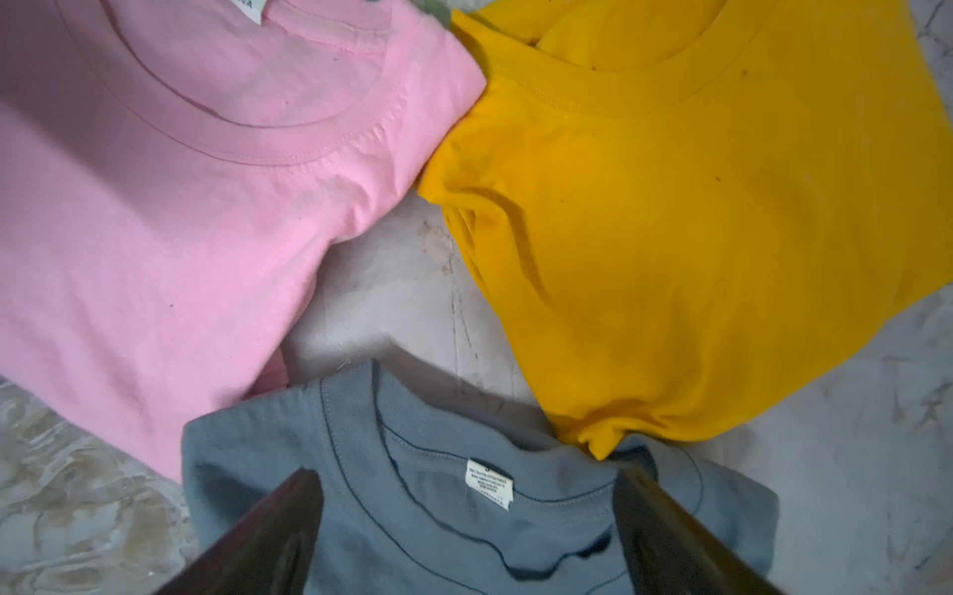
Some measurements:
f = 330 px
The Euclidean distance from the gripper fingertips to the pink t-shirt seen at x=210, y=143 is 0.18 m.
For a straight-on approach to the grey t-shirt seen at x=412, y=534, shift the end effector 0.03 m to the left and 0.10 m down.
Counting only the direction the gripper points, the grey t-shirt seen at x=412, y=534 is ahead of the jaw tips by 0.05 m.
